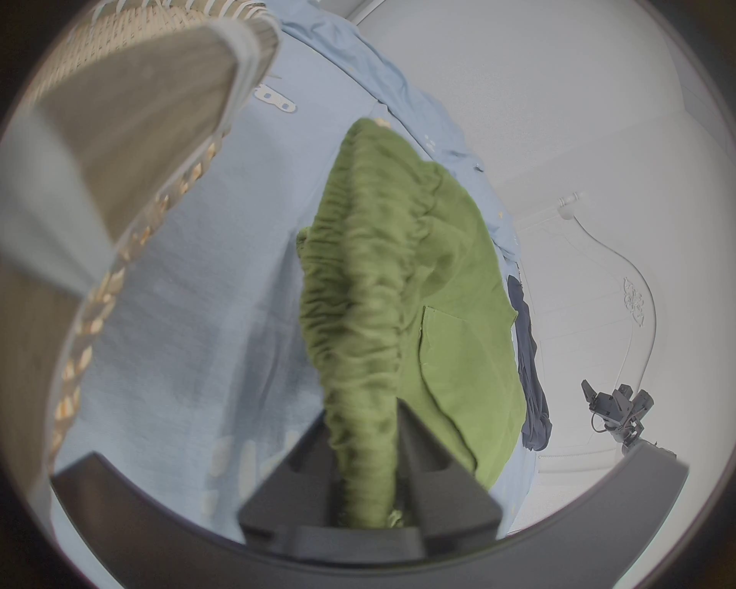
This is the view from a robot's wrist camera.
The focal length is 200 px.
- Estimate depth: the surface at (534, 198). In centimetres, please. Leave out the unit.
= 104.3
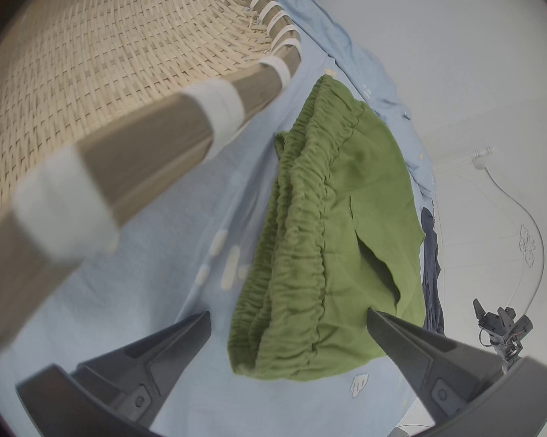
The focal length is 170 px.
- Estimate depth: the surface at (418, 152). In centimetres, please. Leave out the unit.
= 50.6
